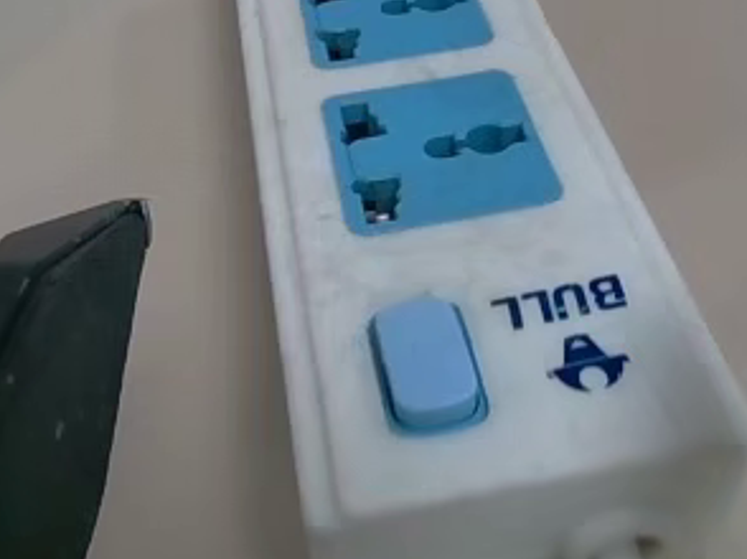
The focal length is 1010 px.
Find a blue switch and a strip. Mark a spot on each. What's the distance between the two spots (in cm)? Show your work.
Blue switch: pixel (428, 367), depth: about 12.0 cm
Strip: pixel (433, 186), depth: about 14.8 cm
Difference across the image: about 2.1 cm
Depth difference = 14.8 - 12.0 = 2.8 cm
Straight-line distance = sqrt(difference across the image^2 + depth difference^2) = sqrt(2.1^2 + 2.8^2) = 3.5 cm
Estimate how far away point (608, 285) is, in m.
0.13
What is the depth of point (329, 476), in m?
0.12
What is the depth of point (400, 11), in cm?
18.8
